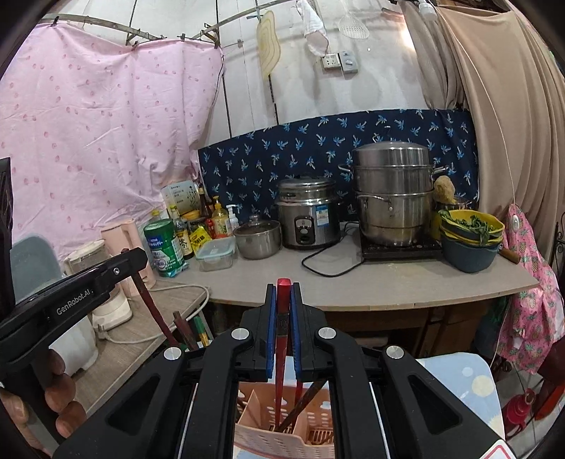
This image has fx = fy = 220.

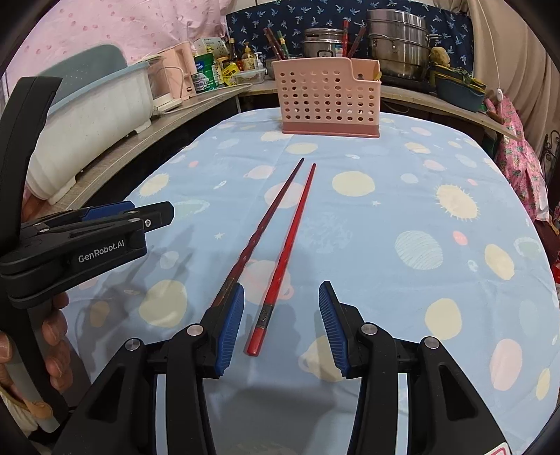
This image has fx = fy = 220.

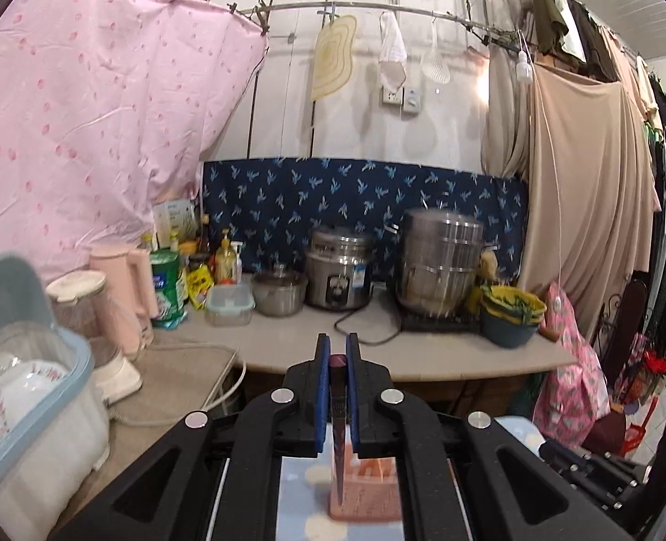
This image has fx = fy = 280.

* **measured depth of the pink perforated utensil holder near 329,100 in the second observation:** 31 cm
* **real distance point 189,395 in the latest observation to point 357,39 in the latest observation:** 148 cm
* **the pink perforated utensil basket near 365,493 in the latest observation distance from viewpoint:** 27 cm
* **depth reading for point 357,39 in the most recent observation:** 99 cm
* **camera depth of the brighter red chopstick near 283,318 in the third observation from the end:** 12 cm
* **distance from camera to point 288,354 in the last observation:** 69 cm
